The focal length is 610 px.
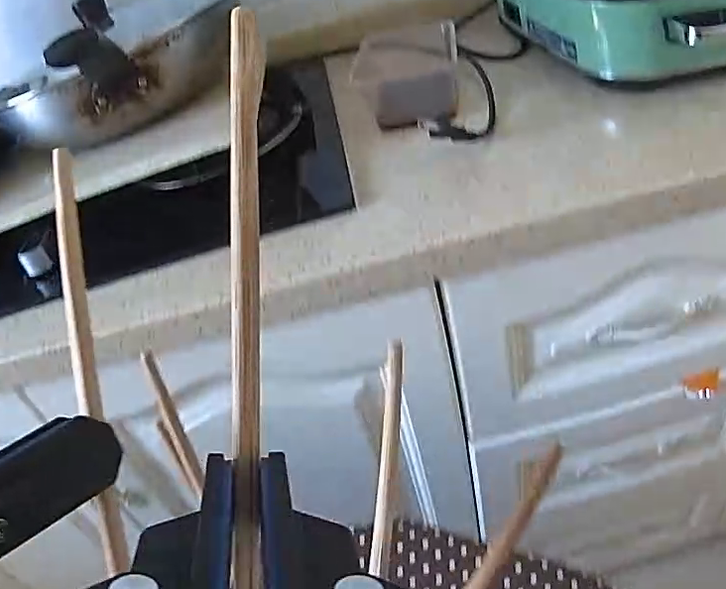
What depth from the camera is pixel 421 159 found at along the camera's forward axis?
557mm

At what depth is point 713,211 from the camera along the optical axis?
46.2 cm

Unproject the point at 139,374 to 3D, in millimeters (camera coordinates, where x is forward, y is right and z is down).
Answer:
(518, -199, 71)

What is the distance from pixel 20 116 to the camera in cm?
53.8

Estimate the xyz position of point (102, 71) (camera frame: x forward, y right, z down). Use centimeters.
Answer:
(45.8, -21.2, -19.2)

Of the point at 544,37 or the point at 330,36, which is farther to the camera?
the point at 330,36

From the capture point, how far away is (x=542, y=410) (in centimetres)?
59.8

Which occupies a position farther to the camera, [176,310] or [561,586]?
[176,310]

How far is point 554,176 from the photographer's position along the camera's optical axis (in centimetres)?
48.5

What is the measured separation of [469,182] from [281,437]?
0.996 feet

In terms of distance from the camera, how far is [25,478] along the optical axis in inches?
4.45

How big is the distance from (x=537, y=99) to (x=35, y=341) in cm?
54.7

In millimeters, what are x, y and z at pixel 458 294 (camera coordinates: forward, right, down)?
(494, 78, 0)

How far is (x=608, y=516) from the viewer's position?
2.485ft

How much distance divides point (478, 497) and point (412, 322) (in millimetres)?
294

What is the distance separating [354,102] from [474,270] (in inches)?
12.61

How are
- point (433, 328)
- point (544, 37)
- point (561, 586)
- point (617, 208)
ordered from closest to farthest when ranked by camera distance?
point (561, 586)
point (617, 208)
point (433, 328)
point (544, 37)

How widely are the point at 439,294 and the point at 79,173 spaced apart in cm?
37.0

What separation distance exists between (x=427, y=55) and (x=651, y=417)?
47.1 centimetres

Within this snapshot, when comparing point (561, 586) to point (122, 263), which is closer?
point (561, 586)

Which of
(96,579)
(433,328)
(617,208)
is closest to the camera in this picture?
(617,208)

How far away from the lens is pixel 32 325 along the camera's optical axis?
0.522m

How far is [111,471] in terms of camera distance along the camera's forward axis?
0.133m
